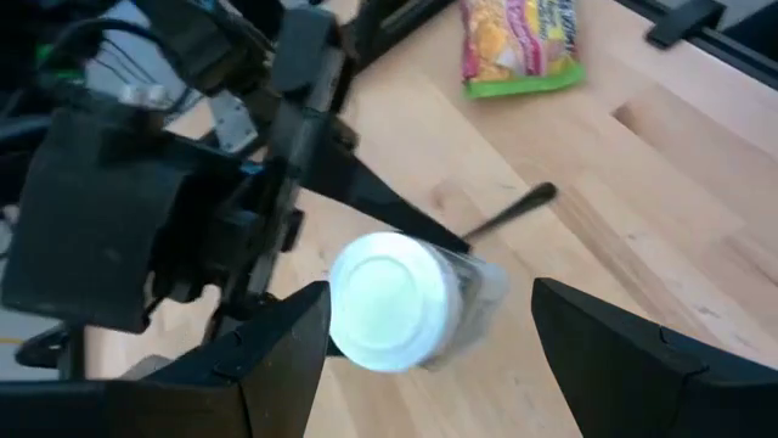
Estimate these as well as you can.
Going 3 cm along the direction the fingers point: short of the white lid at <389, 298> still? no
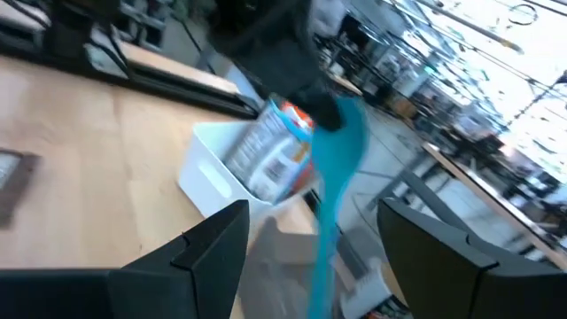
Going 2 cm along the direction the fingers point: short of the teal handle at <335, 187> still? yes
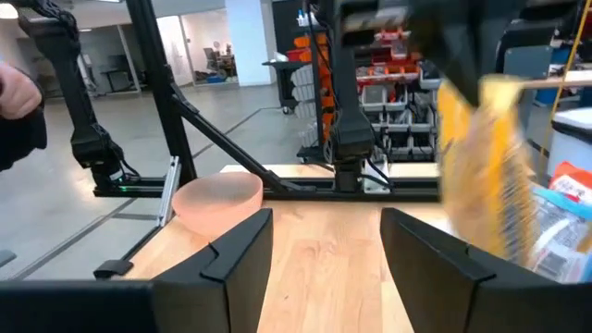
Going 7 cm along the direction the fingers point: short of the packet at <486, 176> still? yes
